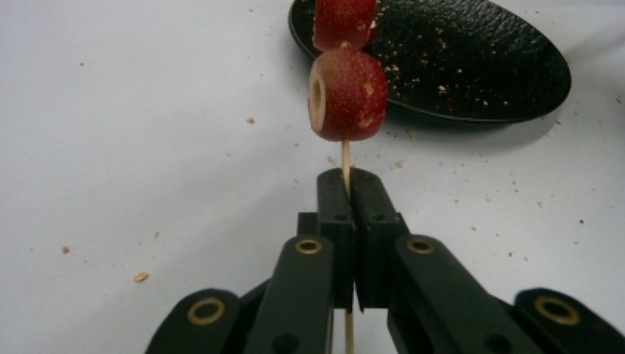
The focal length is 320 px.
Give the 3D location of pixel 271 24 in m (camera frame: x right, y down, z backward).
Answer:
(-0.034, -0.128, -0.268)

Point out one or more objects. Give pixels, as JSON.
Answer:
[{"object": "thin wooden skewer", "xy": [344, 158]}]

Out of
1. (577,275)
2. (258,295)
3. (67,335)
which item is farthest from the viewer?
(577,275)

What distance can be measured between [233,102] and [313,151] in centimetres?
6.2

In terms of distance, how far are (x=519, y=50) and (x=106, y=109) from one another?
0.30m

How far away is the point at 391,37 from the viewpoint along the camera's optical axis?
0.26 m

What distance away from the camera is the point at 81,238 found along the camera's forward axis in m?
0.13

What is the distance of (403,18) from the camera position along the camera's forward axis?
0.28m

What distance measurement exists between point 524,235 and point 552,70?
145 millimetres

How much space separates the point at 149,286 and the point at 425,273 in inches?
4.31

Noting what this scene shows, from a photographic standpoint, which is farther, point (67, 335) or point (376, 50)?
point (376, 50)

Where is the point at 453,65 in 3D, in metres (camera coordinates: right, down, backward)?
(0.107, -0.085, -0.242)

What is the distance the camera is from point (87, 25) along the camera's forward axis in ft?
0.78

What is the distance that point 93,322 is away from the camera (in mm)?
115

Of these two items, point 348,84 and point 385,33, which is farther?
point 385,33

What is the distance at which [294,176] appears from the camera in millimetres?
168

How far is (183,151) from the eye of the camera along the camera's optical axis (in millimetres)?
171

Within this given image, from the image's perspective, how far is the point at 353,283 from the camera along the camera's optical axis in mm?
79
